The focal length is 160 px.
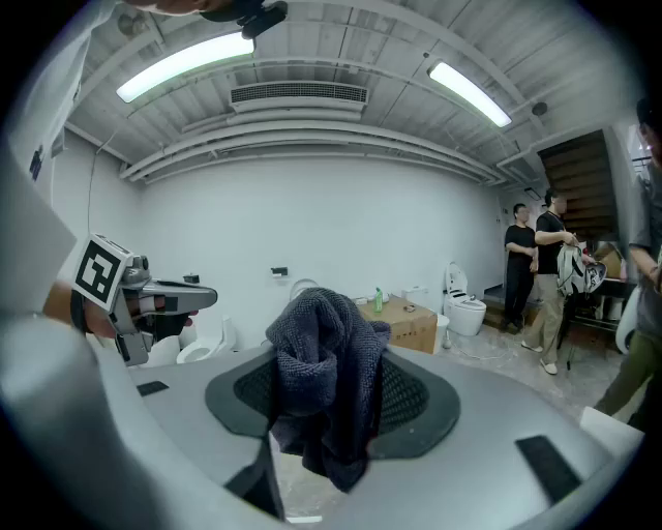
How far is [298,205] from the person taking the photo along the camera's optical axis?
67.34 inches

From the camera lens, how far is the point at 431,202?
200.3 cm

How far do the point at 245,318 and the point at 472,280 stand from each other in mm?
3577

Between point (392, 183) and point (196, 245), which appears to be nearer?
point (196, 245)

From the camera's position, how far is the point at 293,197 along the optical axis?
1696mm

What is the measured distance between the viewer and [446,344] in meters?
1.547

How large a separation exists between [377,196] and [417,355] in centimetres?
208.4

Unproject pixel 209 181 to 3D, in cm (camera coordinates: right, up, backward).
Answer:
(-152.9, 105.8, -151.3)

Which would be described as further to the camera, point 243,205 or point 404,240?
point 404,240

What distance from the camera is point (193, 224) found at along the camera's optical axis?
1.513m

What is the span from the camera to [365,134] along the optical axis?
1.450m

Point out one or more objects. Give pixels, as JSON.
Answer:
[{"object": "dark blue knitted cloth", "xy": [322, 378]}]

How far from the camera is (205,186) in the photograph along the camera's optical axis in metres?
1.508

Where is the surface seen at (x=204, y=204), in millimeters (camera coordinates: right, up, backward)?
(-1561, 758, -1523)

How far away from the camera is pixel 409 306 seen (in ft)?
4.648

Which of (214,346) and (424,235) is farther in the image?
(424,235)

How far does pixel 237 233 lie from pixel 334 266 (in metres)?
1.195

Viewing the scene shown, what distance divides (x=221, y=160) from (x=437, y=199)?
9.884 ft
